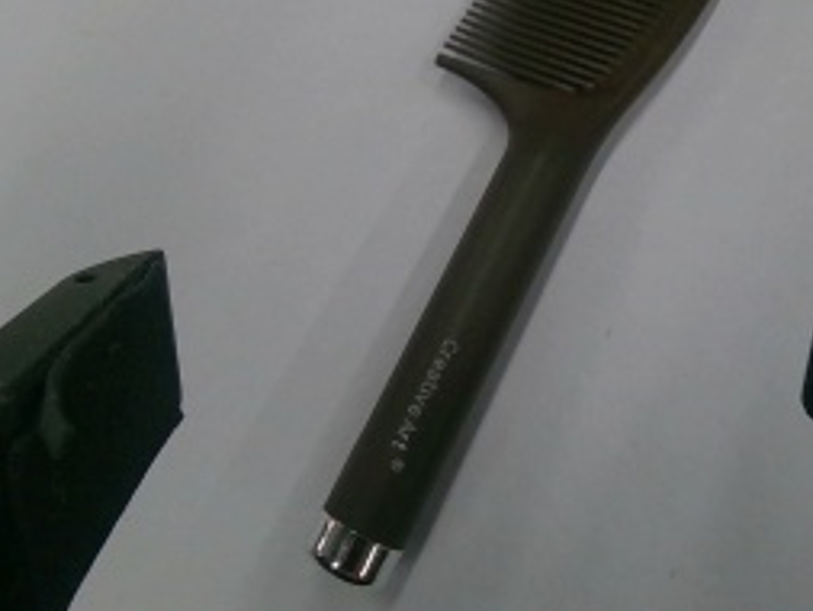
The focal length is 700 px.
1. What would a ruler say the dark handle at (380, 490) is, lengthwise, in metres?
0.094 m.
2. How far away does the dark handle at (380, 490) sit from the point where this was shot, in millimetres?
141 mm.
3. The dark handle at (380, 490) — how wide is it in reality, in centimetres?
1.7 cm.
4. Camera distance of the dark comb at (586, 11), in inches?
6.6 in.
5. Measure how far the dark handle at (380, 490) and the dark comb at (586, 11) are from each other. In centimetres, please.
12.1 cm.
